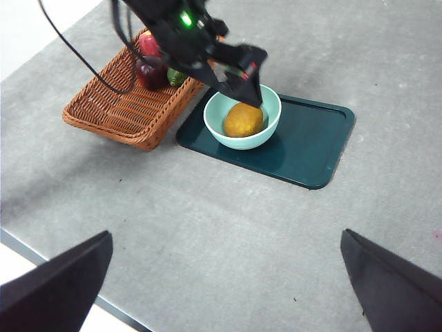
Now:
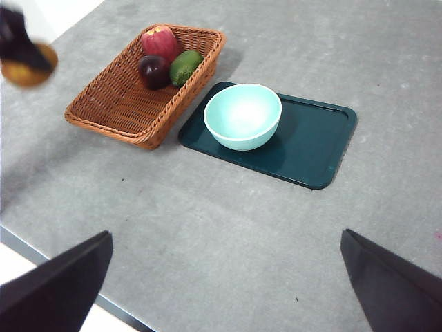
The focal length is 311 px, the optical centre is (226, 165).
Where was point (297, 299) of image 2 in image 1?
[295, 299]
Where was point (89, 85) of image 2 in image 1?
[87, 85]
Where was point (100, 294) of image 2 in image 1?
[99, 295]
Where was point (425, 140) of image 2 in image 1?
[422, 139]
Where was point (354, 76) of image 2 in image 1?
[352, 76]
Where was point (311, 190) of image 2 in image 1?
[309, 190]
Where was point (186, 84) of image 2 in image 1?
[184, 84]
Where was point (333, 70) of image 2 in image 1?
[331, 70]
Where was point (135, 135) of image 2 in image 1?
[133, 136]
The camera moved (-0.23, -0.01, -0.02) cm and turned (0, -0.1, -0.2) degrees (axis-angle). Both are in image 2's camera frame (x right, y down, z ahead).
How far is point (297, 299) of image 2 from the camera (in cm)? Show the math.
In image 1: (295, 299)
Lens distortion: small
Without the rotation = (295, 299) rotated by (0, 0.1, 0.2) degrees = (295, 299)
Disparity in x = 295 − 297 = -2 px, too small to triangulate
Estimated depth ≈ 36.3 cm
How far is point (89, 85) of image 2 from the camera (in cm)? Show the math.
In image 1: (87, 85)
Lens distortion: small
Without the rotation = (87, 85) rotated by (0, 0.1, 0.2) degrees = (88, 85)
Disparity in x = 88 − 89 = -1 px, too small to triangulate
Estimated depth ≈ 56.2 cm
